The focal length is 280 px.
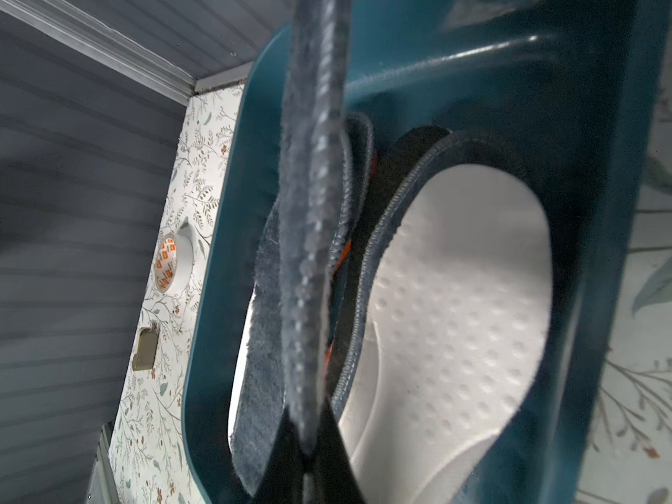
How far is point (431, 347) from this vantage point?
149 mm

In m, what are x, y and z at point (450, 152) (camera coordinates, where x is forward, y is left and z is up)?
(0.160, -0.062, 0.051)

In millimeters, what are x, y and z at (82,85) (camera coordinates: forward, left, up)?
(454, 448, 274)

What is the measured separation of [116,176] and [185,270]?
0.281 metres

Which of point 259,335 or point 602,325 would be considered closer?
point 602,325

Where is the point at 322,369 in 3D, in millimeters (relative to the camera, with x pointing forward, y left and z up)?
(76, 4, -29)

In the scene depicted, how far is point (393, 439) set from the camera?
0.515 feet

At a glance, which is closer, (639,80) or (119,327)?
(639,80)

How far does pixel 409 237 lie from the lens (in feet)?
0.515

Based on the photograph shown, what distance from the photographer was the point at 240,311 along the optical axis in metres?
0.267

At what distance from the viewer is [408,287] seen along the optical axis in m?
0.156

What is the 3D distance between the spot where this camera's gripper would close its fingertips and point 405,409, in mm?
80

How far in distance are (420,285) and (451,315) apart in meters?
0.020

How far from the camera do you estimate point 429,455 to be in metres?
0.145

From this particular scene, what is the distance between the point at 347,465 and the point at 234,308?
0.222 metres

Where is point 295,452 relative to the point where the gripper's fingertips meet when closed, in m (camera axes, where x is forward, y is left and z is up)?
(-0.028, 0.002, 0.004)

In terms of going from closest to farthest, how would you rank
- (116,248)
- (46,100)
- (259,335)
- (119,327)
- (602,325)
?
1. (602,325)
2. (259,335)
3. (46,100)
4. (116,248)
5. (119,327)

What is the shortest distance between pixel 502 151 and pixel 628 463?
0.457ft

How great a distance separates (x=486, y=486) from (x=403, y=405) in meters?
0.061

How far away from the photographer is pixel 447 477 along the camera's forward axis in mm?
139

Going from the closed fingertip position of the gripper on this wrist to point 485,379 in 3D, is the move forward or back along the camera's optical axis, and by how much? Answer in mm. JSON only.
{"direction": "forward", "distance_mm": 36}

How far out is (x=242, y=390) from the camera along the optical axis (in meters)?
0.219

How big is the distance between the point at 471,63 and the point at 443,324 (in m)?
0.152

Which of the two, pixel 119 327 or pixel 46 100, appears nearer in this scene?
pixel 46 100

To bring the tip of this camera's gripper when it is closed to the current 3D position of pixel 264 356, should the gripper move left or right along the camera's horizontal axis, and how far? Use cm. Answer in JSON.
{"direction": "left", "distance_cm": 4.5}

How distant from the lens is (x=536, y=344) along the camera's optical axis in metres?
0.122

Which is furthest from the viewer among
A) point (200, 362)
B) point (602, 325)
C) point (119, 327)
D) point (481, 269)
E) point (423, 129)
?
point (119, 327)
